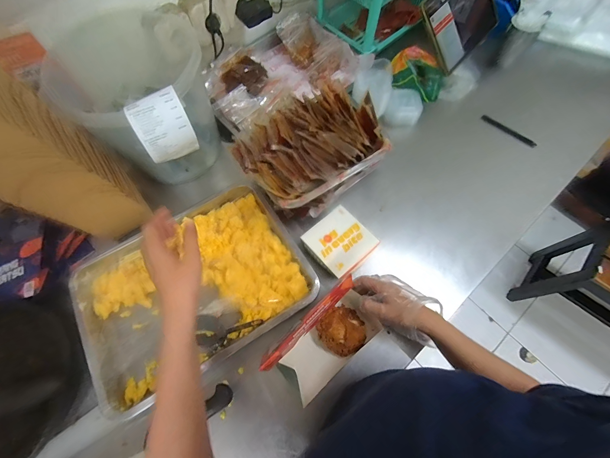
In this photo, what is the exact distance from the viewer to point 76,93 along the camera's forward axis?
0.545m

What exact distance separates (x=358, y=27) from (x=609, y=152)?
1642mm

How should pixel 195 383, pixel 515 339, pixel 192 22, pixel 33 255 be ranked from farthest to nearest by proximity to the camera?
pixel 515 339, pixel 192 22, pixel 33 255, pixel 195 383

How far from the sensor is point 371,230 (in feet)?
2.202

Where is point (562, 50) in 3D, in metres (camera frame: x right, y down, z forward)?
(0.758, -0.526, 0.831)

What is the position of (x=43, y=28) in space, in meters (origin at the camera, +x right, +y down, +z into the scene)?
(-0.440, -0.336, 0.474)

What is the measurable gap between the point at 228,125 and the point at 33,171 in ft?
1.208

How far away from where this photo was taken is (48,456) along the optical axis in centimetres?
45.0

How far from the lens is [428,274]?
2.102 feet

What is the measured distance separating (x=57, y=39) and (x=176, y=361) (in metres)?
0.588

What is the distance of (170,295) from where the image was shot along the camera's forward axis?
33.1 cm

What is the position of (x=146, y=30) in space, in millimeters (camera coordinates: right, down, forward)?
(-331, -414, 589)

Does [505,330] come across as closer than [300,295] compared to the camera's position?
No

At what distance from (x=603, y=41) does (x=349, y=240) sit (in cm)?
91.7

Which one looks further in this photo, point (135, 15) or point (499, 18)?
point (499, 18)

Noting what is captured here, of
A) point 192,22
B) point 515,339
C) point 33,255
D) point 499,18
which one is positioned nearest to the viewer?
point 33,255

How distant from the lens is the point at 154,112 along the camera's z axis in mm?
431

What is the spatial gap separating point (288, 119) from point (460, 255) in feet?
1.514

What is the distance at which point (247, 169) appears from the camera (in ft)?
1.612

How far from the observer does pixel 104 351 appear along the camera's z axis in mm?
475

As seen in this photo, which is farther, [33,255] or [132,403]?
[33,255]

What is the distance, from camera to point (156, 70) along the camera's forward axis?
2.131 ft

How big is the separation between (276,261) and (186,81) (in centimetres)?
36.2
